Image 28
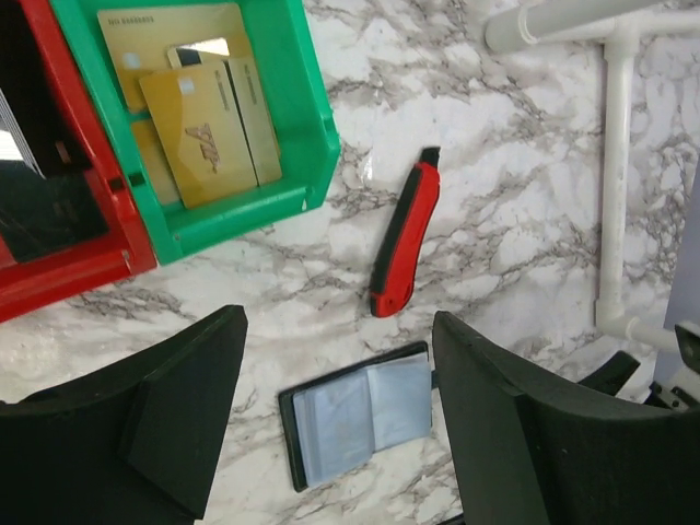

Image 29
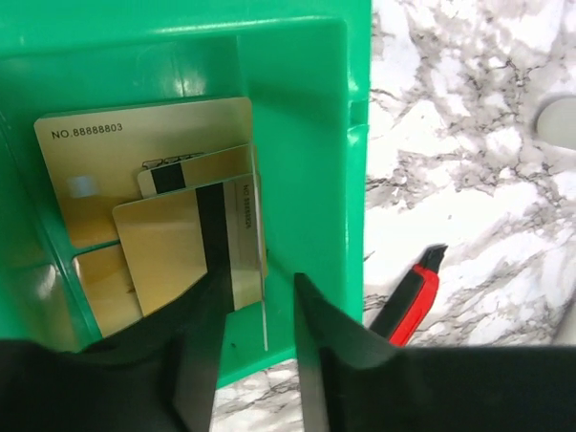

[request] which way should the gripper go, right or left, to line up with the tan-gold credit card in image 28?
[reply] left
